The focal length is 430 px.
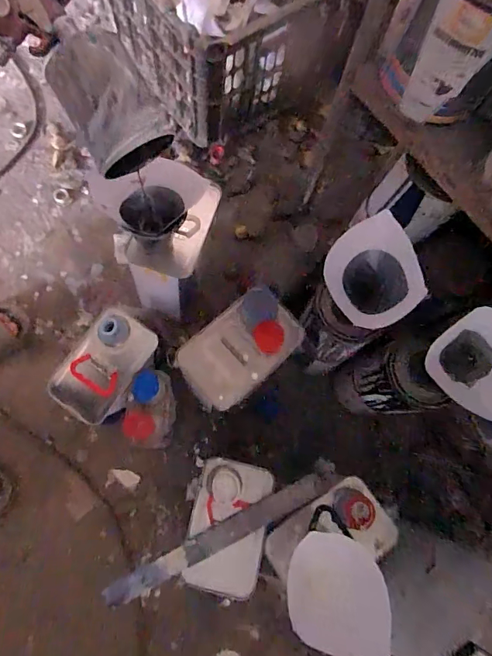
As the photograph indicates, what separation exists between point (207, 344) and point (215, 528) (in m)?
0.27

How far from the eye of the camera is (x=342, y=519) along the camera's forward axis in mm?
645

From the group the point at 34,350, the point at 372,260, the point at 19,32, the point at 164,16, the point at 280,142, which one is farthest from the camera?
the point at 280,142

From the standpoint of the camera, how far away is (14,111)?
3.122 ft

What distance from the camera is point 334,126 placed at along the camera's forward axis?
3.099 feet

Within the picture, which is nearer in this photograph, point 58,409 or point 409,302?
point 409,302

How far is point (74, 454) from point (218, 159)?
68.6 centimetres

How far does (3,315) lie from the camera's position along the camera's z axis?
0.81 meters

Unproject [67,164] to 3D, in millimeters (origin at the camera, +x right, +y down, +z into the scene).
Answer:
(-390, -358, 907)

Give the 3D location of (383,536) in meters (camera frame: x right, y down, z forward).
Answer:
(0.194, 0.296, 0.644)

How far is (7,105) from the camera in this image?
0.95 m

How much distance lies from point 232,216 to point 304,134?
0.25m

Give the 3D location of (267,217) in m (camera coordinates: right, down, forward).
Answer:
(0.044, -0.239, 0.925)

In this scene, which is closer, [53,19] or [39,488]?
[53,19]

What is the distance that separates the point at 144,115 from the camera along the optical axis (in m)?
0.40

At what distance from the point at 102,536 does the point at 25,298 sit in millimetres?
465

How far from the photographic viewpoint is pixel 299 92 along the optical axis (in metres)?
0.93

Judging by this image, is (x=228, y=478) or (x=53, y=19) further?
(x=228, y=478)

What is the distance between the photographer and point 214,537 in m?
0.64

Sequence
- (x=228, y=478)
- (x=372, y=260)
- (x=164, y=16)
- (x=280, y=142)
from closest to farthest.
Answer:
(x=372, y=260)
(x=228, y=478)
(x=164, y=16)
(x=280, y=142)

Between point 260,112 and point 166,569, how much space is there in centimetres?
89.2

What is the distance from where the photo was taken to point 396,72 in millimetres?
428

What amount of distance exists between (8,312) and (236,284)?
1.471 feet
